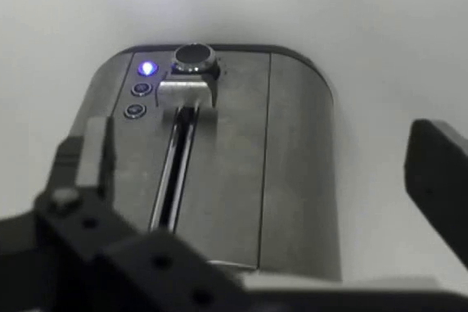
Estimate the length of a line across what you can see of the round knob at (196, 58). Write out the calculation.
Real size ≈ 2.4 cm
Edges: (173, 58), (215, 58)
Apparent size = 215 - 173 = 42 px
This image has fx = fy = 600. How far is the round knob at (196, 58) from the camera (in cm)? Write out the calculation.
Depth = focal length × real size / apparent size = 600 × 2.4 / 42 = 34.3 cm
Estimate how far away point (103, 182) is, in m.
0.129
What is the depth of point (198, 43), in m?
0.347
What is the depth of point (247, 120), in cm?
30.6
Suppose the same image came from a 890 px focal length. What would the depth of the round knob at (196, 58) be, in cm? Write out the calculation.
Depth = focal length × real size / apparent size = 890 × 2.4 / 42 = 50.9 cm
